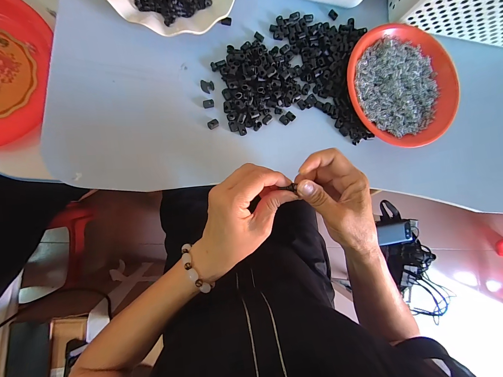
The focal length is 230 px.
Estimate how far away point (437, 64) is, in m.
0.365
